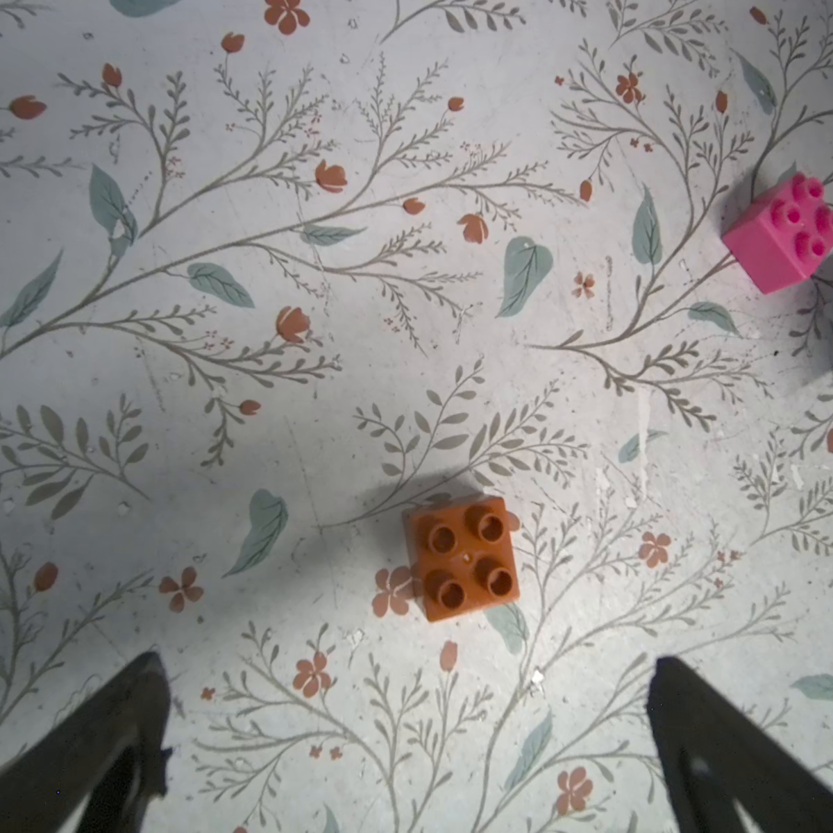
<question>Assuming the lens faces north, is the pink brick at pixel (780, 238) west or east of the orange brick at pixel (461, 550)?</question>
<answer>east</answer>
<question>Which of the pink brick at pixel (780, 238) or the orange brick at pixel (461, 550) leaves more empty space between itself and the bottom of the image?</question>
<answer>the pink brick</answer>
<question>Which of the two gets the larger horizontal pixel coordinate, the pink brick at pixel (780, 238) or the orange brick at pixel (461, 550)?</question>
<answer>the pink brick</answer>
